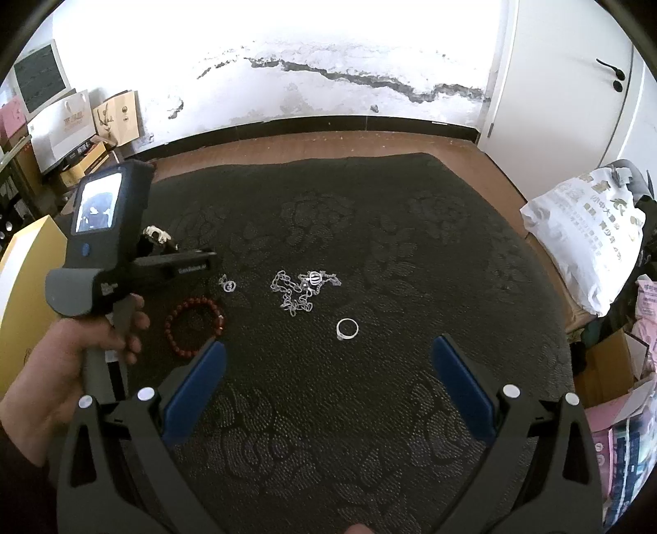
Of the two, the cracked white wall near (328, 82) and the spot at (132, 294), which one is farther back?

cracked white wall near (328, 82)

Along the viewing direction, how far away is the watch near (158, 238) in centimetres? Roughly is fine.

23

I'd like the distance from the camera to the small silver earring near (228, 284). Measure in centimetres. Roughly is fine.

24

